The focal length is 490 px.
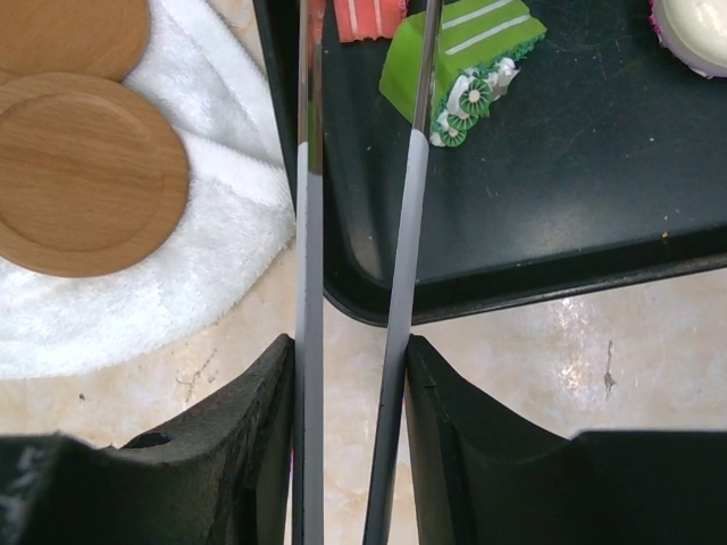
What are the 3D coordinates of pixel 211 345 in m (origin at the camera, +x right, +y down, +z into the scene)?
(-0.076, 0.037, 0.247)

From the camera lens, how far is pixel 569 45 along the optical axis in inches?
8.48

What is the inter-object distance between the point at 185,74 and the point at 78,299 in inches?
4.54

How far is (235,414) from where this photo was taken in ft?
0.278

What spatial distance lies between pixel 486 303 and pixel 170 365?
161 mm

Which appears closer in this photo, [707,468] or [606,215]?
[707,468]

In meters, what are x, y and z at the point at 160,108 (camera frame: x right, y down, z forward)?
(-0.095, -0.077, 0.232)

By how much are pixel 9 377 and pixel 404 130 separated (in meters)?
0.232

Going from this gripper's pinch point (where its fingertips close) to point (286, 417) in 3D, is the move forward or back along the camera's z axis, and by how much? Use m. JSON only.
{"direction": "back", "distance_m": 0.036}

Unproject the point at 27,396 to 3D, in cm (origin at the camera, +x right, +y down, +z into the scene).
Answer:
(-18.2, 6.7, 26.5)

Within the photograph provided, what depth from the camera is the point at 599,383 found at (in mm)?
218

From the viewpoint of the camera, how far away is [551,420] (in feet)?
0.729

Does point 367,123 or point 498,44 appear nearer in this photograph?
point 498,44

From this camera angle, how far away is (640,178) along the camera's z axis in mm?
212

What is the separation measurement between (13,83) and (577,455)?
250 mm

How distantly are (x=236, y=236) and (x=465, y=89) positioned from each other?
0.118 m

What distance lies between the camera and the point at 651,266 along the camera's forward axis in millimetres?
192

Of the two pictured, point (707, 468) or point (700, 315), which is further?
point (700, 315)

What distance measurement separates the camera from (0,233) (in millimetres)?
196

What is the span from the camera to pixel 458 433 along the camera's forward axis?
0.076 metres

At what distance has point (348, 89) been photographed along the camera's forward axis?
0.231m

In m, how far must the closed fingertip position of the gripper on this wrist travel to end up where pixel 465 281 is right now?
0.089

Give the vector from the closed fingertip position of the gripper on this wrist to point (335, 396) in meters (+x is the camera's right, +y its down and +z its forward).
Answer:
(-0.011, 0.039, 0.089)

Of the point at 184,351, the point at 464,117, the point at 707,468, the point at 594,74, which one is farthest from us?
the point at 184,351

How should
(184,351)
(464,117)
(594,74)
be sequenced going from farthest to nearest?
1. (184,351)
2. (594,74)
3. (464,117)

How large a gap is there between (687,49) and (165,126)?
22.2 cm

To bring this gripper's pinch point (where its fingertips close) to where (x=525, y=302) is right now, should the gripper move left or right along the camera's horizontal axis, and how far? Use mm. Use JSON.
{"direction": "right", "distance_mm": 68}
